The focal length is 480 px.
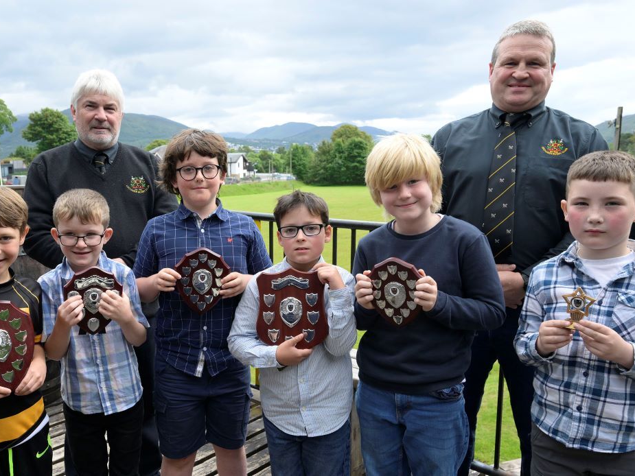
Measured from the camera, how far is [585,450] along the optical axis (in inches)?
72.9

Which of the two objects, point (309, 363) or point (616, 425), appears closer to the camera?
point (616, 425)

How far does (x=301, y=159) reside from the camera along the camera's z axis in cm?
5135

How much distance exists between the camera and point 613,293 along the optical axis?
1819mm

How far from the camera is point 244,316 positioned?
2205mm

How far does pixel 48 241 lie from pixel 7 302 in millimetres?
884

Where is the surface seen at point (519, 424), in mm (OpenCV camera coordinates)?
(1022, 947, 2499)

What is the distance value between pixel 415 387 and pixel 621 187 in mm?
1073

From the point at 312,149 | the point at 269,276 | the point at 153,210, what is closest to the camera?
the point at 269,276

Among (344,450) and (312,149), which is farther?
(312,149)

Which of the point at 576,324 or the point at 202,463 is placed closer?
the point at 576,324

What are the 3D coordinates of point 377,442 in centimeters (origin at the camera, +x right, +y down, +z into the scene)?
(26, 88, 208)

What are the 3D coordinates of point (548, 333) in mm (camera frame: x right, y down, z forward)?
(835, 347, 1788)

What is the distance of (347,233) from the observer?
110 ft

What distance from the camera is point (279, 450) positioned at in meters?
2.18

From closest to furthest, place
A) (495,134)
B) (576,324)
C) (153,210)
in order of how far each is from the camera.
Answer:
1. (576,324)
2. (495,134)
3. (153,210)

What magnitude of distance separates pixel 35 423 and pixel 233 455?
972 mm

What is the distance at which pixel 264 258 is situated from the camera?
248 centimetres

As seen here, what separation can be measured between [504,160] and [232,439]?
1956 millimetres

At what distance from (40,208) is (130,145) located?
0.64m

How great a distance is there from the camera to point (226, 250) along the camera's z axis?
2377mm

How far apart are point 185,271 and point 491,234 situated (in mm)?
1491

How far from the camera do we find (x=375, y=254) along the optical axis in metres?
2.13
